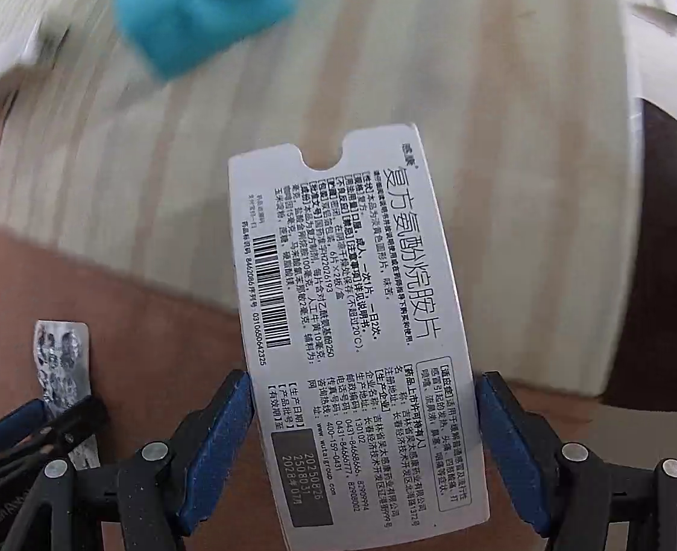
The image puts point 400,238 at a depth of 0.12 m.
The estimated depth of point 307,437 from the camera is 0.11 m.
From the camera, point 56,277 is more distant than point 399,467 by 0.11 m.
Point 595,382 and point 56,277 are 0.36 m apart.
Point 98,90 lies at roughly 0.22 m from the camera.
From the viewpoint of this photo, point 595,382 is 0.16 m away.
